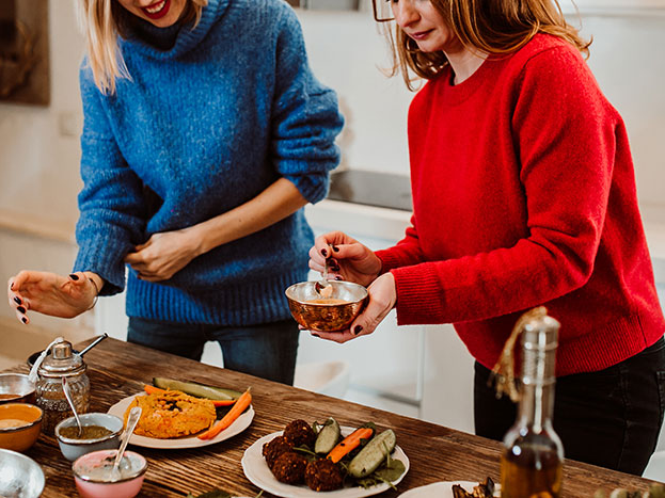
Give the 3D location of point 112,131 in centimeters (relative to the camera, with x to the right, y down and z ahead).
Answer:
(-46, -25, 172)

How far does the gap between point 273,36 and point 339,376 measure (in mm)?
929

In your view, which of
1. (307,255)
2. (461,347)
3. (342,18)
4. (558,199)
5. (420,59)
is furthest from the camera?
(342,18)

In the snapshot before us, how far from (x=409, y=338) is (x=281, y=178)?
90cm

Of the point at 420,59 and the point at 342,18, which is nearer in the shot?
the point at 420,59

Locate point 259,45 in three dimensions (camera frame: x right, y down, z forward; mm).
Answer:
(-147, -414, 1661)

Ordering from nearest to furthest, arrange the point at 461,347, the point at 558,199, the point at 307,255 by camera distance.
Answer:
the point at 558,199, the point at 307,255, the point at 461,347

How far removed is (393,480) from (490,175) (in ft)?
1.66

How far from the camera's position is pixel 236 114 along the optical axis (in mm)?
1665

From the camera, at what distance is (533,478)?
81cm

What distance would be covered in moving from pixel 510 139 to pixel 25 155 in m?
2.76

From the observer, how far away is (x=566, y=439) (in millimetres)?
1421

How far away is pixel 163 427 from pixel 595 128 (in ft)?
2.57

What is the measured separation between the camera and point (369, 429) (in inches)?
49.0

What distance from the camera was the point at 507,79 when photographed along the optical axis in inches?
49.9

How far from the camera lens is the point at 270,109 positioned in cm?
169

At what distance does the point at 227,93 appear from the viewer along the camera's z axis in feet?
5.44

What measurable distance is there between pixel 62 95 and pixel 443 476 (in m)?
2.71

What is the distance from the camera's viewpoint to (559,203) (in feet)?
3.96

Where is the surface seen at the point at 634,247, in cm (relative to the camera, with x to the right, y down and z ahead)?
(50, 0, 135)

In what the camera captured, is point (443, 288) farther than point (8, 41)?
No

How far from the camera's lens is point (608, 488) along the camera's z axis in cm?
112

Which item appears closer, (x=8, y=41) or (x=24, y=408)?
(x=24, y=408)
